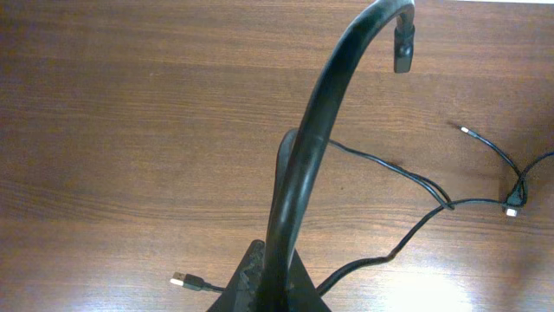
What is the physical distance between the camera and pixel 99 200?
459mm

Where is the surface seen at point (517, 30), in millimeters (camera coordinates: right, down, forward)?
(443, -233, 515)

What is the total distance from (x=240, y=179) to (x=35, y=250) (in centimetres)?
34.7

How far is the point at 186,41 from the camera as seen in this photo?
0.500 meters

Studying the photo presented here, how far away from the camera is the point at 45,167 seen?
1.526 feet

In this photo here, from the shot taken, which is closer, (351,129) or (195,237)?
(195,237)

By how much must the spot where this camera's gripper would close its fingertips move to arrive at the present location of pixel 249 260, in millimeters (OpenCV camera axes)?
(-7, -5, -18)

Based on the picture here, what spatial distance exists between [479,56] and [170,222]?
0.616m

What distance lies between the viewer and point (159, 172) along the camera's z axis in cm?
46.7

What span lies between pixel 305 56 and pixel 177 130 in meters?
0.258

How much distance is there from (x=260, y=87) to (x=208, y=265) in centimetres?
30.8

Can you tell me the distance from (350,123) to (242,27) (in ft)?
0.847

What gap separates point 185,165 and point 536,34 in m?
0.677

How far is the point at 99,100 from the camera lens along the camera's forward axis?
19.00 inches

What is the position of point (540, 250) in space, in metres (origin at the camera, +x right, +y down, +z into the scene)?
(0.435, 0.156, 0.461)

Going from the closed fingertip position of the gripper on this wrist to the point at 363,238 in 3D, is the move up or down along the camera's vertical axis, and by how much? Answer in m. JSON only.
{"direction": "down", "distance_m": 0.100}

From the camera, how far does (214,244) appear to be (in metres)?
0.453

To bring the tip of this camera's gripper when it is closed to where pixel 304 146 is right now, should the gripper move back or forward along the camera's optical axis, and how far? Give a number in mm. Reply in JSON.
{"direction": "back", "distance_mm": 29}

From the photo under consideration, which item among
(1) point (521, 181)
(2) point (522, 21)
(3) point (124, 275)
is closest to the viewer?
(3) point (124, 275)

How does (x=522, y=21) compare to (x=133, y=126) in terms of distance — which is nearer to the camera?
(x=133, y=126)

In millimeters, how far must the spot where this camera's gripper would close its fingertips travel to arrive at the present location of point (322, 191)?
381

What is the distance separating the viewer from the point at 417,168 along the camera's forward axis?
1.562 feet

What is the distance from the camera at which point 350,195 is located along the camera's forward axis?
468 mm

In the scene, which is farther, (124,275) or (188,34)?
(188,34)

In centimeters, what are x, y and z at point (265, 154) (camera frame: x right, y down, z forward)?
(-2.1, -0.3, 47.5)

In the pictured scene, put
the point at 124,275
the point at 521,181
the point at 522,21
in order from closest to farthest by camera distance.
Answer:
1. the point at 124,275
2. the point at 521,181
3. the point at 522,21

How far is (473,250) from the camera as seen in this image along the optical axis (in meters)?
0.459
